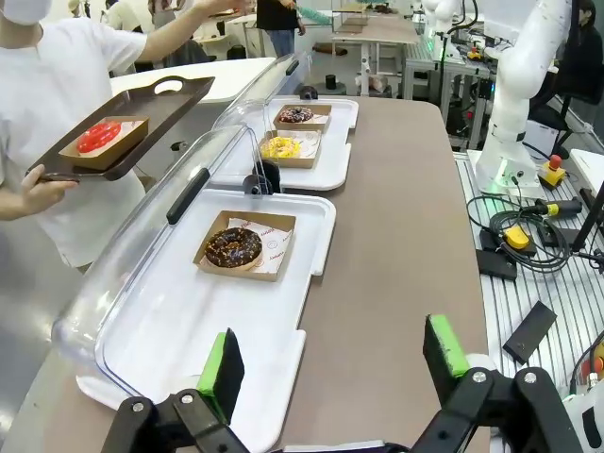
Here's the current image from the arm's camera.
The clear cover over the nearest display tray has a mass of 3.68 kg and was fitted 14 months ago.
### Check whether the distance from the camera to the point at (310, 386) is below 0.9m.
yes

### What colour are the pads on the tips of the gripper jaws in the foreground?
The pads are bright green.

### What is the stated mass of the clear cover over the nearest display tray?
3.68 kg

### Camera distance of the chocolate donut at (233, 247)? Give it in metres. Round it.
about 0.54m

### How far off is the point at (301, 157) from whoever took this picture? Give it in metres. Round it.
about 0.76m

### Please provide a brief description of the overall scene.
Several donuts in cardboard boxes are set out on white trays with clear covers along a brown table, while a person at the left holds a dark tray carrying another boxed item. A robot arm and assorted cables are visible on a metal surface at the right. The open jaws of a gripper appear at the bottom of the view.

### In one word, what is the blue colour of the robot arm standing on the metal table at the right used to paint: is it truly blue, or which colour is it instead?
White

